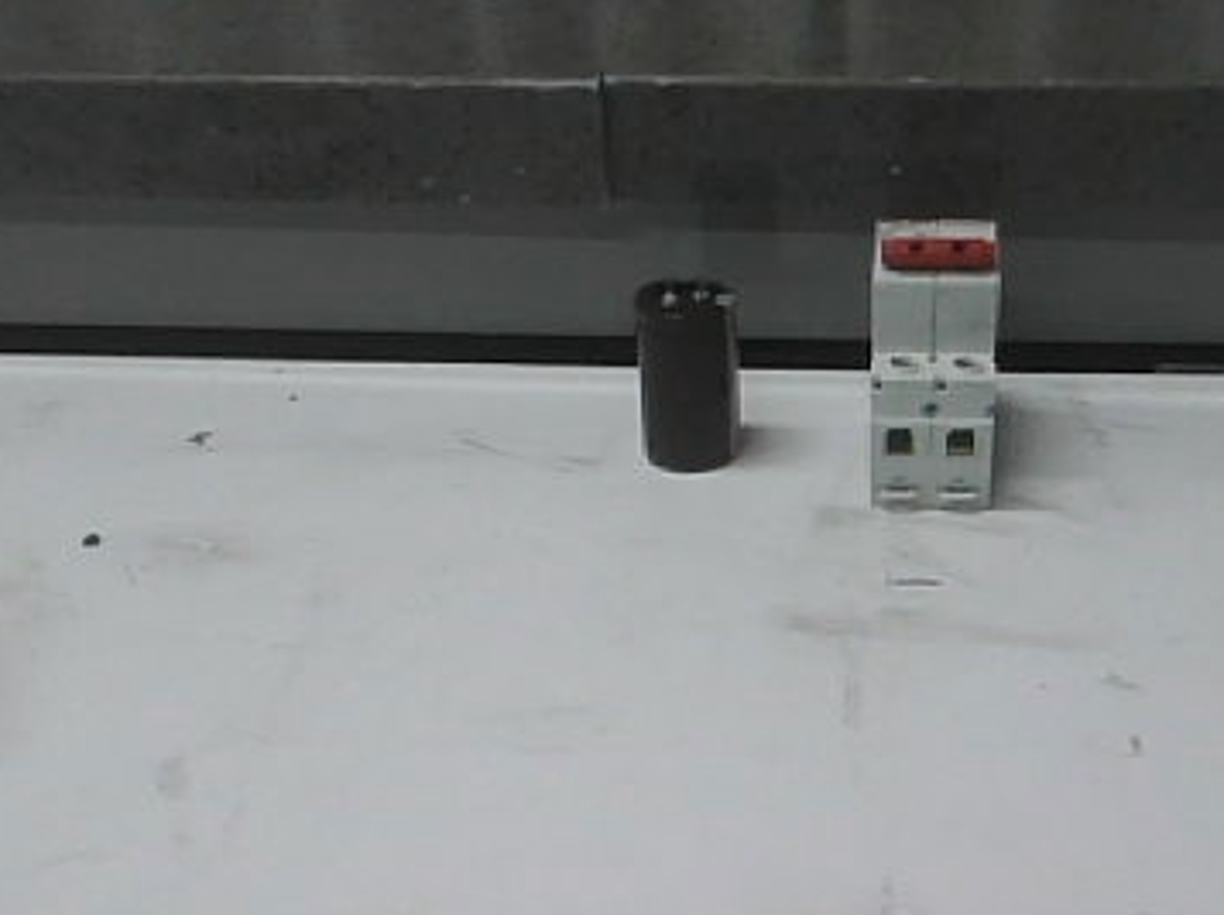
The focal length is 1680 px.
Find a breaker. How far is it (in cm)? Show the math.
Pixel: (930, 330)
Edges: (936, 221), (936, 505)
Span in the image = 505 - 221 = 284 px
Physical span ≈ 8.0 cm
Depth = focal length · physical span / span in the image = 1680 · 8.0 / 284 = 47.3 cm
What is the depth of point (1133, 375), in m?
0.564
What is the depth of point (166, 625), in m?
0.448
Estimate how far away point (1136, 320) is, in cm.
56.5
